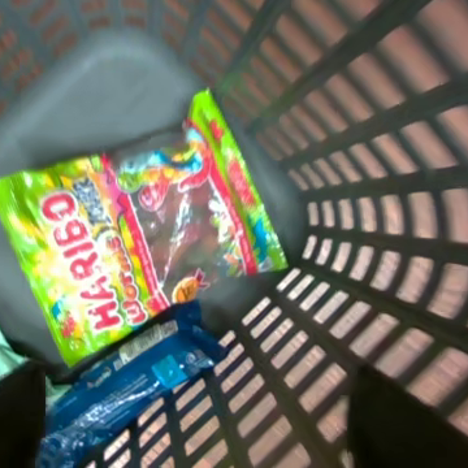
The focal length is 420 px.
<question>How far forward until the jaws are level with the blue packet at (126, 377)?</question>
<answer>15.3 centimeters</answer>
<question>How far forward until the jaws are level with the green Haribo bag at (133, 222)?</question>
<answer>21.3 centimeters</answer>
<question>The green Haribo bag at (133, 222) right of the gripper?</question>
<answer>No</answer>
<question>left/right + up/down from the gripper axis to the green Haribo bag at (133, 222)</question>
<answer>Left 4.3 centimeters and down 5.7 centimeters</answer>
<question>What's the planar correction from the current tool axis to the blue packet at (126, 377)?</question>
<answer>Left 4.6 centimeters and down 15.0 centimeters</answer>
